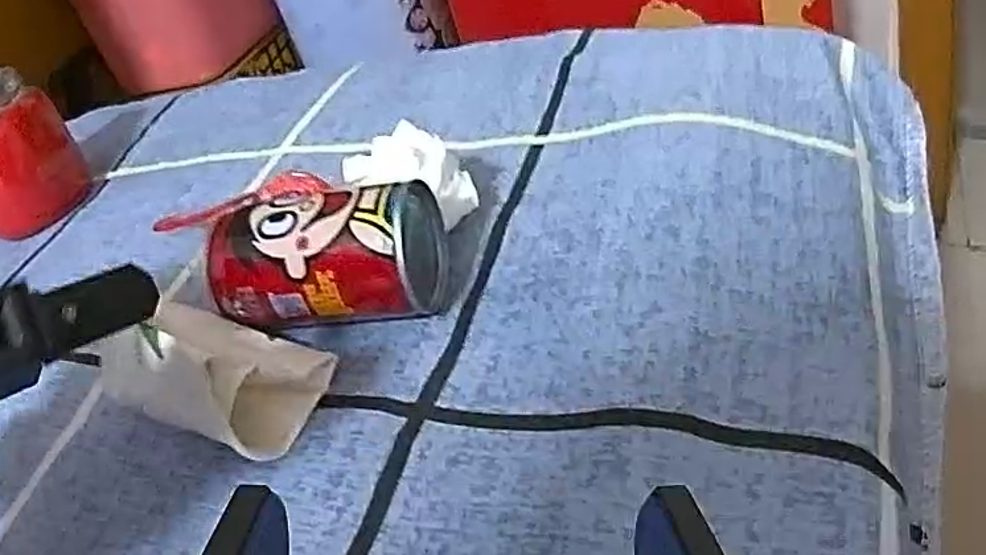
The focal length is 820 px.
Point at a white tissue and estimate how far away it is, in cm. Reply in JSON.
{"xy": [406, 153], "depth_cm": 33.4}
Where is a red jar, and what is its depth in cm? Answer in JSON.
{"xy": [24, 172], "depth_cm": 47.7}
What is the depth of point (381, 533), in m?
0.24
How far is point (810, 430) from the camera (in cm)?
22.4
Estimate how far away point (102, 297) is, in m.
0.22
